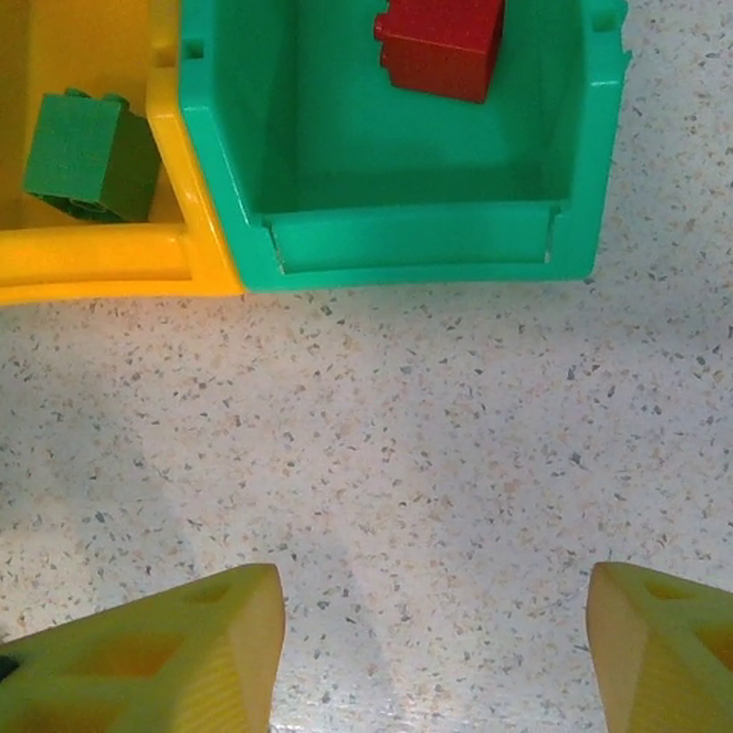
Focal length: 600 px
How does the arm need to move the fingertips, in the gripper frame, to reach the green lego seen at (92,167)? Answer in a sentence. Reaching the green lego seen at (92,167) means the fingers travel 12.3 cm to the left, 4.4 cm up and 15.8 cm forward.
The red lego seen at (442,45) — how far ahead of the fingertips along the approach axis? Answer in a sentence. Moving straight along its axis, the tool tip reaches the level of the red lego seen at (442,45) after 16.8 cm.
how far ahead of the gripper tips is the yellow container seen at (6,251) along its axis
Answer in a sentence. The remaining forward travel before the fingers are even with the yellow container seen at (6,251) is 13.6 cm.
Is the yellow container seen at (6,251) leftward or rightward of the gripper? Answer in a sentence. Relative to the gripper, the yellow container seen at (6,251) is on the left.
Gripper-to-red lego seen at (442,45) alignment offset, please. Answer in a sentence. The planar move that aligns the end effector with the red lego seen at (442,45) is 0.4 cm to the right and 8.3 cm up.
